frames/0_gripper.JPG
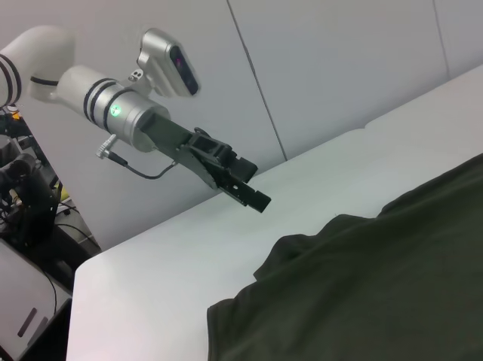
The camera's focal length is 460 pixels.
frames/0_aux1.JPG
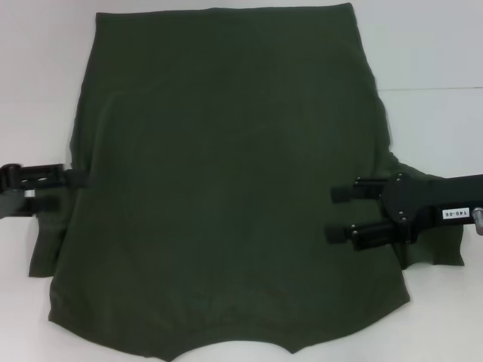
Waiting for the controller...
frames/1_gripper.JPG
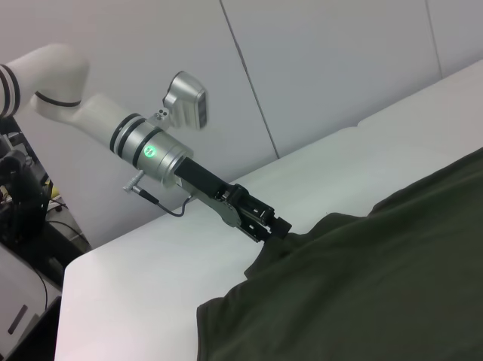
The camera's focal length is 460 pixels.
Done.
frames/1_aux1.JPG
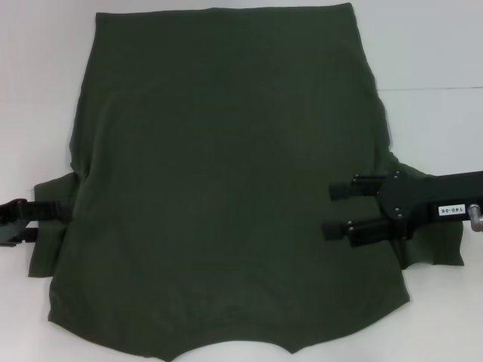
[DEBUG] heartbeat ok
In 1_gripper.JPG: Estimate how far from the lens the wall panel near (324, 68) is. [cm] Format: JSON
{"value_cm": 87.4}
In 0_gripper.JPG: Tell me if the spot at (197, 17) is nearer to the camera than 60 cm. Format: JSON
{"value": false}
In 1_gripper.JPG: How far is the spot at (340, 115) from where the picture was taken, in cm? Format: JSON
{"value_cm": 91.2}
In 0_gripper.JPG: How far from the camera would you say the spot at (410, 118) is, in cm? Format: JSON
{"value_cm": 83.7}
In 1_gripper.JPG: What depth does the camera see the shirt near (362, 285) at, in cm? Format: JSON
{"value_cm": 45.9}
